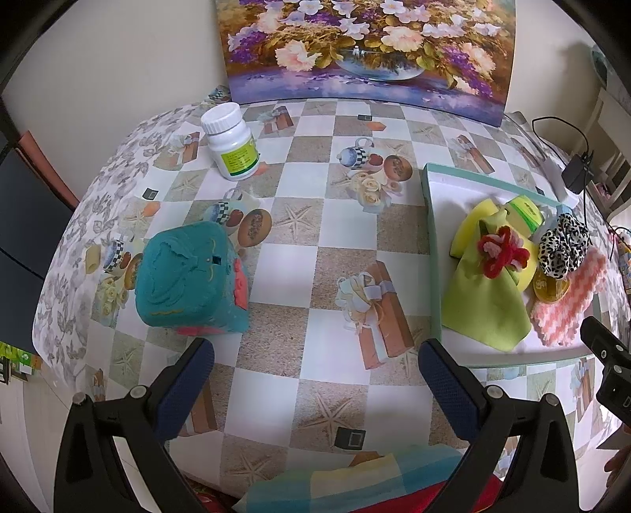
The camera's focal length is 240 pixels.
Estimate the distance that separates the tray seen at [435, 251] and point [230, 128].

about 26.2 centimetres

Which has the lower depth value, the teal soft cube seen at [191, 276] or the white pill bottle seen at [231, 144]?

the teal soft cube

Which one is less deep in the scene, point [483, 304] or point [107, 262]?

point [483, 304]

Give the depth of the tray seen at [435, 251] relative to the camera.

about 21.4 centimetres

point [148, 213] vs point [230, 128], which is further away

point [148, 213]

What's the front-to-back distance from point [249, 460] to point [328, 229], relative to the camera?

about 9.6 centimetres

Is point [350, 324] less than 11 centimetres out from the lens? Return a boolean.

false

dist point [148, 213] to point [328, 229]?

about 27.7 centimetres

